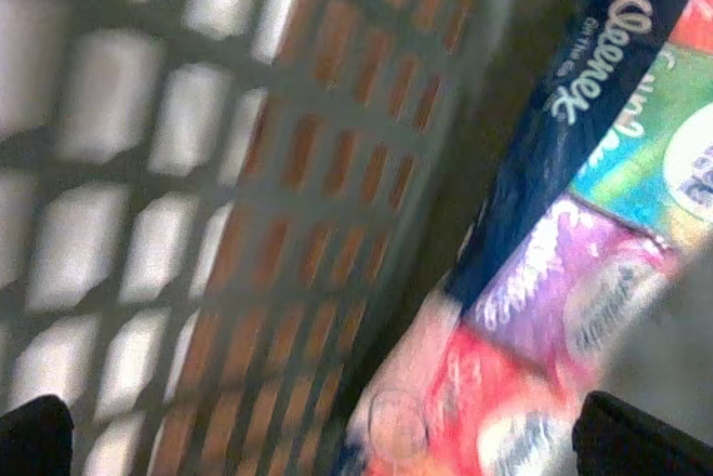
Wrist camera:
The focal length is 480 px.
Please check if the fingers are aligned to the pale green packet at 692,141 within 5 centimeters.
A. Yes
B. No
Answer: B. No
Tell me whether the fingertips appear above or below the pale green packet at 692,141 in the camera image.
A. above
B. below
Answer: B. below
